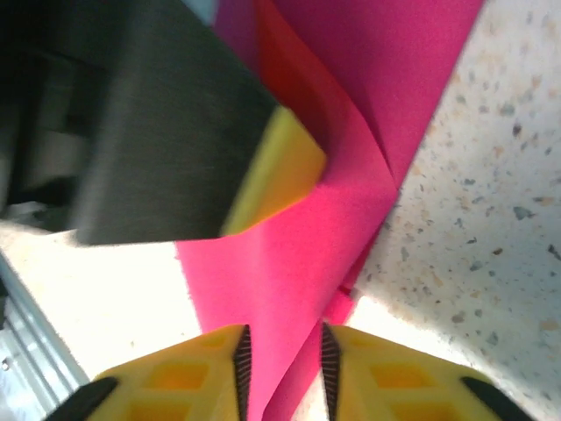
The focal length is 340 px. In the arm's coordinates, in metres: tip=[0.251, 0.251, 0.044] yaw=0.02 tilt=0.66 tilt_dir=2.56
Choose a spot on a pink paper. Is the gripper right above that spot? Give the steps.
Pink paper: pixel (273, 278)
Where the gripper would land: (336, 304)
Error right in the image ≈ -0.025 m
Error up in the image ≈ 0.006 m
Image right, in the arm's axes = (cos(yaw), sin(yaw)) = (cos(0.02), sin(0.02)) = (1.000, 0.020)
Image up, in the arm's axes = (-sin(yaw), cos(yaw)) = (-0.020, 1.000)
Move = error right × image right + error up × image up = -0.025 × (1.000, 0.020) + 0.006 × (-0.020, 1.000) = (-0.025, 0.005) m
Target = tip + move = (0.251, 0.251) + (-0.025, 0.005) = (0.226, 0.256) m
Length of the move = √((-0.025)² + 0.005²) = 0.025 m
Lined up (within 0.02 m)? 0.025 ≥ 0.02, so no
